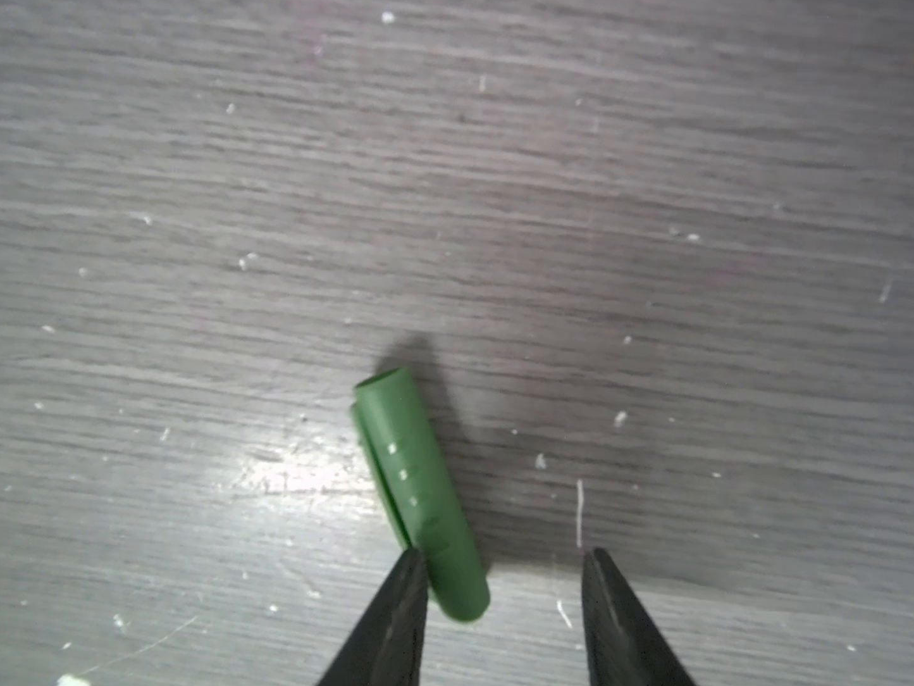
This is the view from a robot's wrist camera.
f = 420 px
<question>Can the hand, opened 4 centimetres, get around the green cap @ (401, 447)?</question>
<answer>Yes</answer>
